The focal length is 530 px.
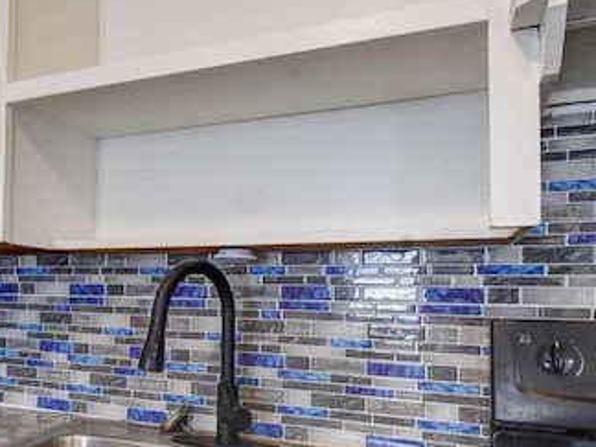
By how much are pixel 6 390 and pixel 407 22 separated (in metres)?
1.23

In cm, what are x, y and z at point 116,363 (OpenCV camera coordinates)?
(-43, 33, 117)

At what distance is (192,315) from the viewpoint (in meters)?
1.14

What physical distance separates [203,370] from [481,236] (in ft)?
2.06

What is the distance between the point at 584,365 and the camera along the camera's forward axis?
91 cm

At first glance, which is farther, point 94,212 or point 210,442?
point 94,212

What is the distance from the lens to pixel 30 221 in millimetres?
1020

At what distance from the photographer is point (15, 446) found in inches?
36.8

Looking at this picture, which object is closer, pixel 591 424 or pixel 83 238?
pixel 591 424

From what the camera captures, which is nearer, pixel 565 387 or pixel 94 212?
pixel 565 387

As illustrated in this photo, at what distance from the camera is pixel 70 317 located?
1212 millimetres

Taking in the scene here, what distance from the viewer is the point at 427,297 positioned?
1026 mm

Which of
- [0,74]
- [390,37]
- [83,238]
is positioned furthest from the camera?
[83,238]

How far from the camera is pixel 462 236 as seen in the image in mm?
842

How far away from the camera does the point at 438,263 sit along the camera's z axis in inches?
40.6

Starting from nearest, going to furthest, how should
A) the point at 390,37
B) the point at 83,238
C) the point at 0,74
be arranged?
1. the point at 390,37
2. the point at 0,74
3. the point at 83,238

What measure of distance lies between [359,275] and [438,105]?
13.7 inches

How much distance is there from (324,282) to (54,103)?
2.11 feet

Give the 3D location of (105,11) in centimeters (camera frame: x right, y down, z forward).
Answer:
(-48, -51, 129)

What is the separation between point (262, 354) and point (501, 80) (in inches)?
25.5

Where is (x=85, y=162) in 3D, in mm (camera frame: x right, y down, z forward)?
(-509, -143, 1213)

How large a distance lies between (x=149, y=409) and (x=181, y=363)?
137mm

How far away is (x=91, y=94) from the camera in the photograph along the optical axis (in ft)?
3.15
